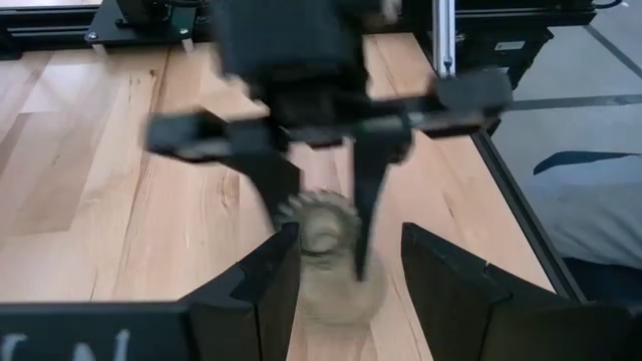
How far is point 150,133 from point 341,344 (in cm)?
17.9

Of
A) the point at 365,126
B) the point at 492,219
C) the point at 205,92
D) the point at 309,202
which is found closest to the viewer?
the point at 365,126

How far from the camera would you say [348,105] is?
152 mm

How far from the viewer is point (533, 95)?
1743 mm

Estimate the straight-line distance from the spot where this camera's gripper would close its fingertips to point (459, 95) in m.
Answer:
0.078

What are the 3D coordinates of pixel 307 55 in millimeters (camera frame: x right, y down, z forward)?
(-5, -41, 104)

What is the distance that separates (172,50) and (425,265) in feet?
1.481

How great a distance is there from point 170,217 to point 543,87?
2.107m

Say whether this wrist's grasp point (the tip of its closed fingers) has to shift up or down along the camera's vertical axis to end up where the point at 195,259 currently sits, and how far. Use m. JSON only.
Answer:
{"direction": "down", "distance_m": 0.041}

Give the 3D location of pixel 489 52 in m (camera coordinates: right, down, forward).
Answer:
(0.256, -0.204, 0.499)

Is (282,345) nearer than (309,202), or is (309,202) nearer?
(282,345)

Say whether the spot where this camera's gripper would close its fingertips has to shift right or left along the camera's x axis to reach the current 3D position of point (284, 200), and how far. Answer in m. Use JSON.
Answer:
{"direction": "left", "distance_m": 0.031}

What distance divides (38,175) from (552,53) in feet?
8.327

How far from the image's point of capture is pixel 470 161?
327 millimetres

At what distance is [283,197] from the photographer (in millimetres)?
169

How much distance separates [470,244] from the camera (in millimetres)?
273

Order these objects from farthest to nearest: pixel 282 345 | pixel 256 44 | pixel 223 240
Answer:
pixel 223 240, pixel 256 44, pixel 282 345

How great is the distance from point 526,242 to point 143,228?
324 millimetres

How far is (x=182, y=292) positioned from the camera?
0.241 meters

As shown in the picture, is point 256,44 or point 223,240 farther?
point 223,240

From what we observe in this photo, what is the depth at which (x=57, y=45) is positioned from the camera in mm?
414

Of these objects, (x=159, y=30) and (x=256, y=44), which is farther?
(x=159, y=30)

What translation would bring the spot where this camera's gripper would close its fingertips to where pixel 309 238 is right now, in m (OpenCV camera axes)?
(-0.017, 0.009, 0.056)

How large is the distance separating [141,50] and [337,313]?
41.0cm

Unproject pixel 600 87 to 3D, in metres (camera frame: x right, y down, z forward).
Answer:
(1.560, -0.542, 1.811)

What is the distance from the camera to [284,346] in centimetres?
8.2

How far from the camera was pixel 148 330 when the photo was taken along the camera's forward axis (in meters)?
0.035
